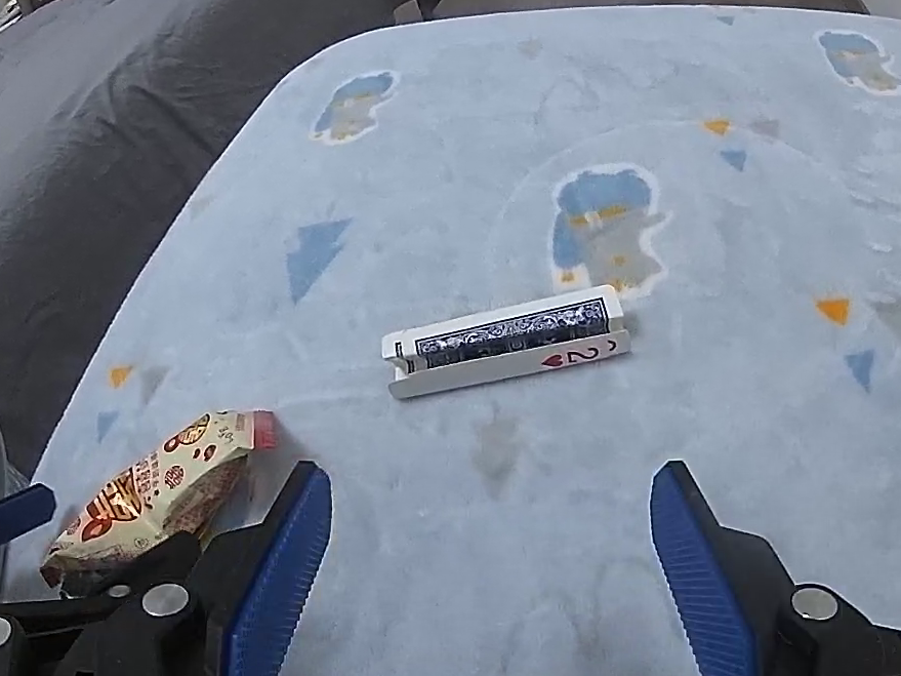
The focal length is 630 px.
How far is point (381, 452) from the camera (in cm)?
23.7
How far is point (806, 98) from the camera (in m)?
0.323
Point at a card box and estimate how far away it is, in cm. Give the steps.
Pixel: (508, 346)
Endpoints: (393, 370), (624, 317)
Size in the image = √((624 − 393)² + (370 − 317)²) = 237 px
Actual size ≈ 9.3 cm
Depth = focal length × actual size / size in the image = 630 × 9.3 / 237 = 24.7 cm
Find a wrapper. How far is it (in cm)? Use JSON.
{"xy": [160, 484], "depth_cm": 21.7}
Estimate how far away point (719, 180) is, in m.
0.293
